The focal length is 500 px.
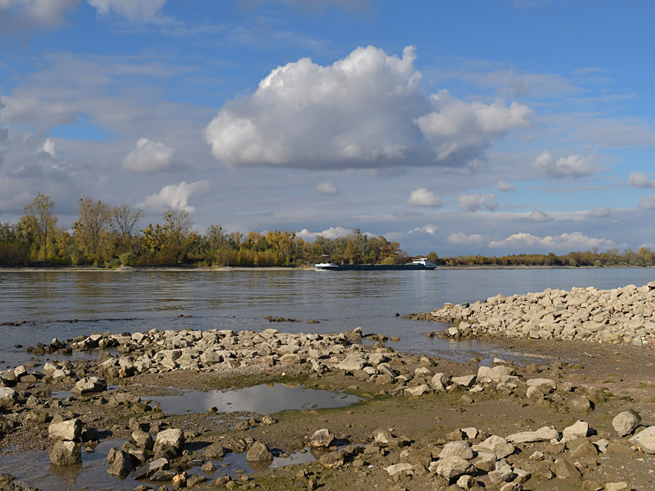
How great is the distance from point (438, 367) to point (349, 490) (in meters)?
8.33

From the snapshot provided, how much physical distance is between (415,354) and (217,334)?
7480 millimetres

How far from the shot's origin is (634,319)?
63.0 feet

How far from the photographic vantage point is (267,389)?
1194 cm

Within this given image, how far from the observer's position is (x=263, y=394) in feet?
37.6

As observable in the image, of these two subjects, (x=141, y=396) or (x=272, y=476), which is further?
(x=141, y=396)

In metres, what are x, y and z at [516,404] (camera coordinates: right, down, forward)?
(3.79, 3.21, 10.10)

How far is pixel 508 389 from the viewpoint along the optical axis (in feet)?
36.0

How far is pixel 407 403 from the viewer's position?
1056cm

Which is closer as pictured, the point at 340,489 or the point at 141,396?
the point at 340,489

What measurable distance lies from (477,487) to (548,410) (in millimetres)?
4095

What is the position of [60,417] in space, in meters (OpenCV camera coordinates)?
(-4.79, 3.08, 8.71)

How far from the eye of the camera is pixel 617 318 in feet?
65.0

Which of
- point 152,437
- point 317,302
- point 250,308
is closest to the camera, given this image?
point 152,437

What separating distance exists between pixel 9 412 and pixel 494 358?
13.3m

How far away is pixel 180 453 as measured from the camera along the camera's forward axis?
7627mm

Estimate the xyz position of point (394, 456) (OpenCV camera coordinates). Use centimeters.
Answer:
(99, 314, 739)

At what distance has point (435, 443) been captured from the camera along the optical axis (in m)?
7.86

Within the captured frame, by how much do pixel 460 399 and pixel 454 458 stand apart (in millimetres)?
4052

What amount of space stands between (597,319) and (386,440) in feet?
50.6

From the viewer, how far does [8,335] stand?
20616mm

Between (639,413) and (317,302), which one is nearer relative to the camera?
(639,413)

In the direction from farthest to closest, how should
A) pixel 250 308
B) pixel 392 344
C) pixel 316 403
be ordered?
pixel 250 308 → pixel 392 344 → pixel 316 403
